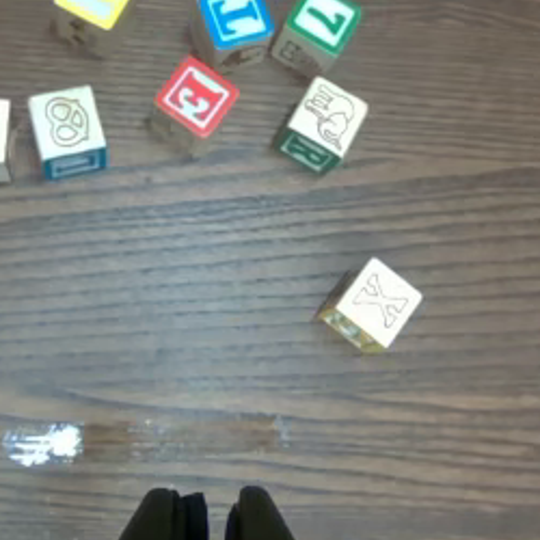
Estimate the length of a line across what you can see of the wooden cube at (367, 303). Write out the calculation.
Physical size ≈ 3.4 cm
Endpoints: (339, 283), (400, 327)
Size in the image = √((400 - 339)² + (327 - 283)²) = 75 px
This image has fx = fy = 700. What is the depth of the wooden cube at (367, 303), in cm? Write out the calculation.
Depth = focal length · physical size / size in the image = 700 · 3.4 / 75 = 31.7 cm
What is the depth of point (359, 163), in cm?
36.0
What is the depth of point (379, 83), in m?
0.369
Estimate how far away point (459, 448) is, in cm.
34.0
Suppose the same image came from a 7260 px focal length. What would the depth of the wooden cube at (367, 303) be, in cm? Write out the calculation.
Depth = focal length · physical size / size in the image = 7260 · 3.4 / 75 = 329.1 cm
